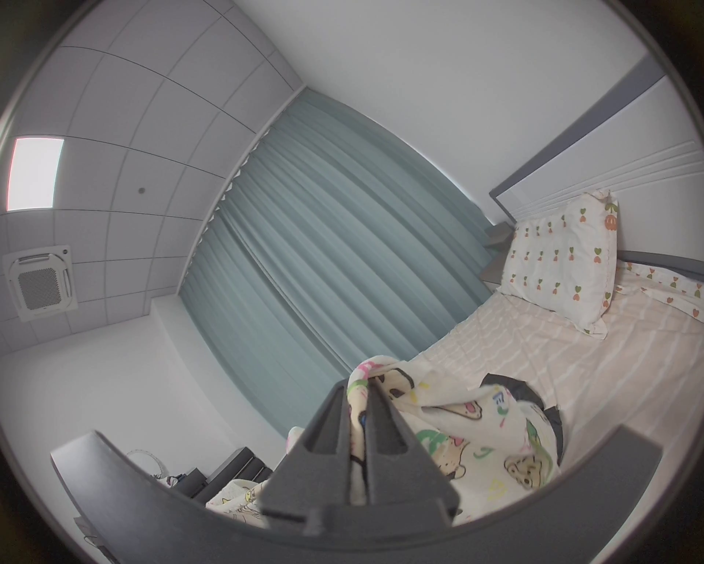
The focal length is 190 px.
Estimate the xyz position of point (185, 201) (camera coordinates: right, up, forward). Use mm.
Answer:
(-1783, 870, 1532)

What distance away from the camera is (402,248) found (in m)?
1.402

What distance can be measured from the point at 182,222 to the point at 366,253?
7.013ft

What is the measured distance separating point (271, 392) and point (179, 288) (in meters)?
2.127

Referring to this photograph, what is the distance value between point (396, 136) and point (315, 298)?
152.8cm

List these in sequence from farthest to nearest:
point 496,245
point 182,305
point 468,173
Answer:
point 182,305
point 496,245
point 468,173

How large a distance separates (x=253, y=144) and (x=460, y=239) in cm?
224.0

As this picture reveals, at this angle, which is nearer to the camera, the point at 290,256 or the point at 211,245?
the point at 290,256

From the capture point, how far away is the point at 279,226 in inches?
65.72

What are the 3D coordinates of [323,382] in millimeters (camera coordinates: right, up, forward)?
(-276, -986, 1738)

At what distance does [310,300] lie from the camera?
65.37 inches

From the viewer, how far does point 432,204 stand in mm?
1304

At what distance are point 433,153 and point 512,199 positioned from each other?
64.1cm

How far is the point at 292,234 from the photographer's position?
1639 mm

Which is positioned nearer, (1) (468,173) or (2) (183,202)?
(1) (468,173)

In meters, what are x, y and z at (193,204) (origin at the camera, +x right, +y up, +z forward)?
(-1.767, 0.874, 1.648)

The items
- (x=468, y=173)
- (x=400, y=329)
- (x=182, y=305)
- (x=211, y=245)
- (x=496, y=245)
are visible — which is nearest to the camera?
(x=468, y=173)

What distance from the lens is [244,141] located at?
1.552m

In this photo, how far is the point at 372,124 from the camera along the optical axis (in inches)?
52.02

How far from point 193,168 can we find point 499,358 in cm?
264.3

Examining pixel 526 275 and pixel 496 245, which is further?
pixel 496 245

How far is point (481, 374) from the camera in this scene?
1.928 ft

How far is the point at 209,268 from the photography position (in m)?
2.035
